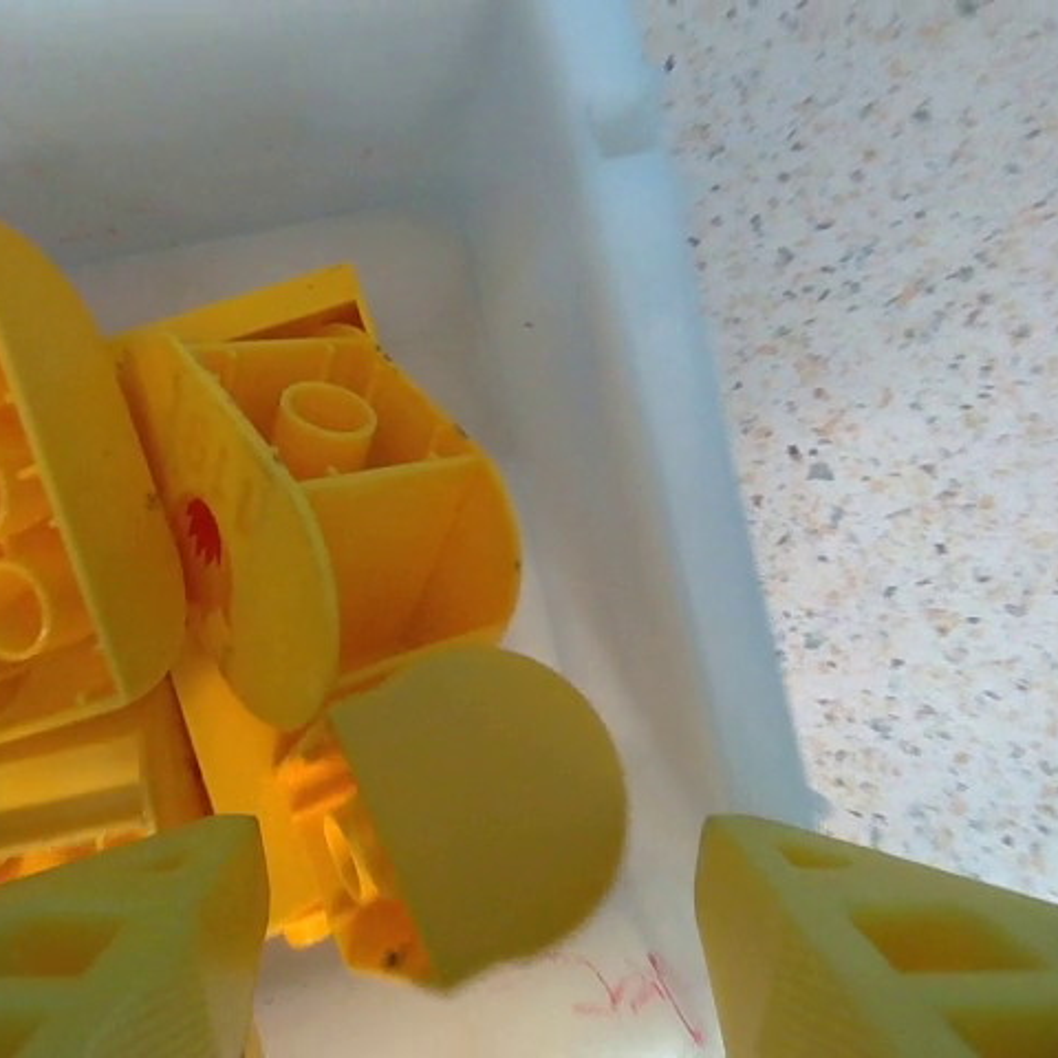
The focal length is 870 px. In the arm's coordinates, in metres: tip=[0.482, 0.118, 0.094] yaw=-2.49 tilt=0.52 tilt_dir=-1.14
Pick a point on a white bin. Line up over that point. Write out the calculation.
White bin: pixel (197, 153)
Spot straight below the gripper: (481, 858)
Gap right in the picture ≈ -0.037 m
Gap up in the picture ≈ 0.092 m
Picture right, in the arm's axes = (cos(yaw), sin(yaw)) = (cos(-2.49), sin(-2.49)) = (-0.795, -0.606)
Picture up, in the arm's axes = (-sin(yaw), cos(yaw)) = (0.606, -0.795)
Move = gap right × picture right + gap up × picture up = -0.037 × (-0.795, -0.606) + 0.092 × (0.606, -0.795) = (0.085, -0.051) m
Target = tip + move = (0.482, 0.118) + (0.085, -0.051) = (0.567, 0.067) m
Length of the move = √(0.085² + (-0.051)²) = 0.099 m
Already lined up (within 0.02 m)? 0.099 ≥ 0.02, so no
